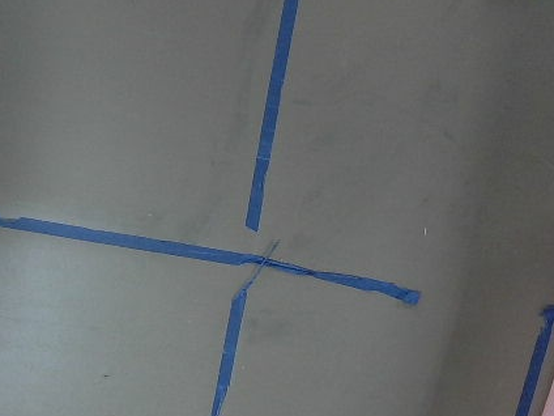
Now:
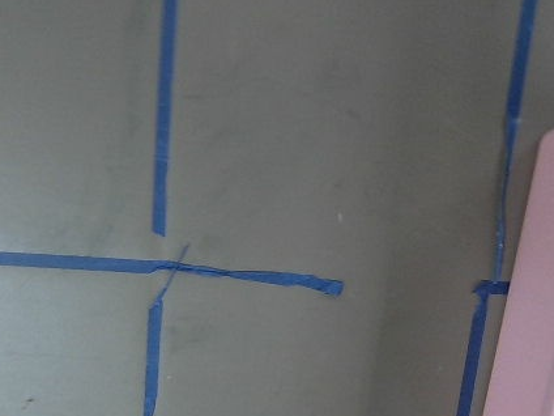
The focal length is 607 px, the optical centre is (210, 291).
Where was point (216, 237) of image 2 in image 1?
[305, 237]
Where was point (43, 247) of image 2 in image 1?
[139, 230]
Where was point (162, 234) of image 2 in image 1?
[255, 230]
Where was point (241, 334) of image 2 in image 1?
[316, 332]
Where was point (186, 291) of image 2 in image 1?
[270, 285]
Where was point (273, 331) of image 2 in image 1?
[348, 333]
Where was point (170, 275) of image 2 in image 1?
[257, 269]
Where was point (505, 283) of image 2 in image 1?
out of view
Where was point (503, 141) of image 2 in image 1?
out of view
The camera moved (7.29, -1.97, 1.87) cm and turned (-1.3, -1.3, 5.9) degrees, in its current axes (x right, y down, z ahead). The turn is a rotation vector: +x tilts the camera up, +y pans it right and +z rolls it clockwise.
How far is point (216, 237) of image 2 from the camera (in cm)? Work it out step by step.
In image 1: (305, 237)
Lens distortion: small
With the camera's turn undone = (305, 237) rotated by (1.3, 1.3, -5.9) degrees = (313, 213)
Disparity in x = 313 - 216 = 97 px
Pixels from centre = 313 - 210 = 103 px
Depth = (focal length * move right - pixels from centre * move ahead) / disparity = (607 * 7.29 - 103 * 1.87) / 97 = (4425.03 - 192.61) / 97 = 4232.42 / 97 = 43.6 cm
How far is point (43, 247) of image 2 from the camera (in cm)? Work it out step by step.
In image 1: (139, 230)
Lens distortion: small
With the camera's turn undone = (139, 230) rotated by (1.3, 1.3, -5.9) degrees = (146, 223)
Disparity in x = 146 - 43 = 103 px
Pixels from centre = 146 - 210 = -64 px
Depth = (focal length * move right - pixels from centre * move ahead) / disparity = (607 * 7.29 - (-64) * 1.87) / 103 = (4425.03 - (-119.68)) / 103 = 4544.71 / 103 = 44.1 cm
